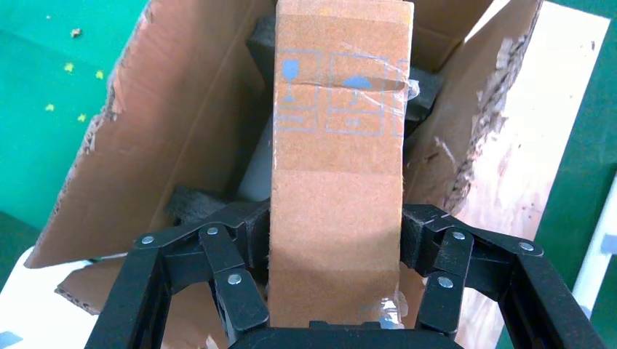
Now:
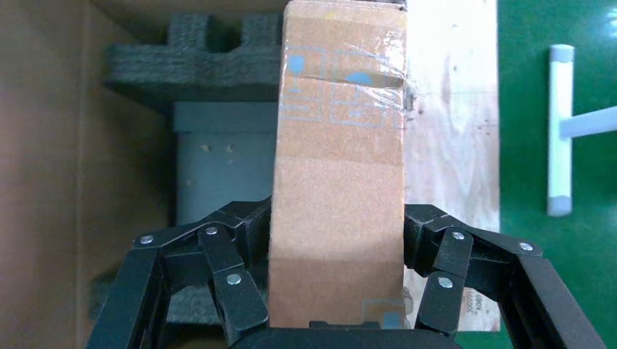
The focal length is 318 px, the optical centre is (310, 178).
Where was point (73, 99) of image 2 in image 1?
[227, 43]
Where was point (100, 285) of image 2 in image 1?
[182, 189]
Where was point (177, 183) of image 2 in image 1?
[260, 140]
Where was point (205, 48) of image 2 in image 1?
hidden
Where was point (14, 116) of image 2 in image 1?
[195, 38]
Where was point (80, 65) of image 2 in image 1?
[241, 20]
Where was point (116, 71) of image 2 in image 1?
[262, 34]
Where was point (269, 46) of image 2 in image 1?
hidden
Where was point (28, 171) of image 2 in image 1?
[184, 79]
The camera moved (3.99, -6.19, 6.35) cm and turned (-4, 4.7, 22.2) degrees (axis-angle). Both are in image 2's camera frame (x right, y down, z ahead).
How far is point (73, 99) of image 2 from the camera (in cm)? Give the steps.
In image 1: (227, 43)
Lens distortion: small
With the camera's turn undone = (227, 43) rotated by (4, -4.7, -22.2) degrees = (144, 61)
Shift in x = 144 − 73 = 71 px
Pixels from centre = 144 − 310 = -166 px
Depth = (focal length × move right − pixels from centre × move ahead) / shift = (318 × 3.99 − (-166) × 6.35) / 71 = (1268.82 − (-1054.1)) / 71 = 2322.92 / 71 = 32.7 cm
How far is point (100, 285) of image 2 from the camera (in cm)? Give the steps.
In image 1: (182, 189)
Lens distortion: small
With the camera's turn undone = (182, 189) rotated by (4, -4.7, -22.2) degrees = (162, 221)
Shift in y = 221 − 285 = -64 px
Pixels from centre = 221 − 178 = 43 px
Depth = (focal length × move down − pixels from centre × move ahead) / shift = (318 × (-6.19) − 43 × 6.35) / (-64) = (-1968.42 − 273.05) / (-64) = -2241.47 / (-64) = 35.0 cm
